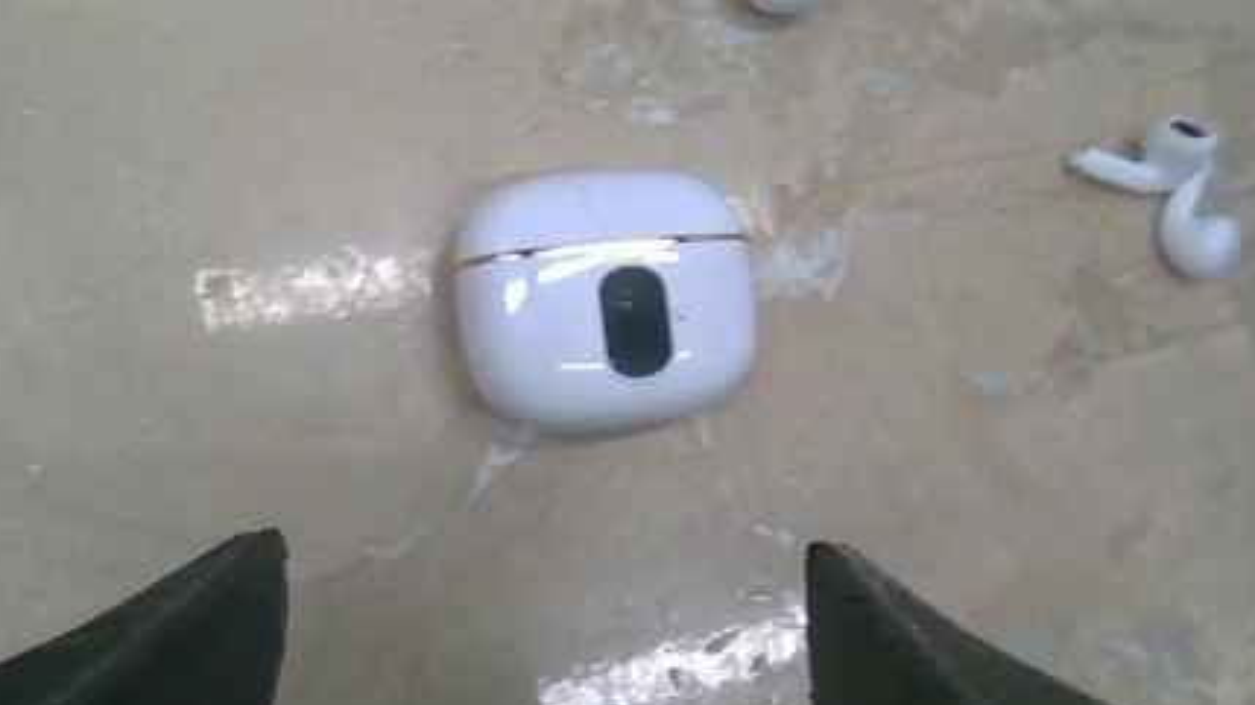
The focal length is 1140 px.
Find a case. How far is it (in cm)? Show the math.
Position in the image: (607, 296)
Edge pixels: (457, 302), (753, 302)
Apparent size = 753 - 457 = 296 px
Real size: about 5.2 cm
Depth = focal length * real size / apparent size = 1140 * 5.2 / 296 = 20.0 cm
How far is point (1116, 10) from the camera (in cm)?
26.3
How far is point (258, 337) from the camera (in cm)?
19.6
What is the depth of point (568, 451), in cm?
21.1
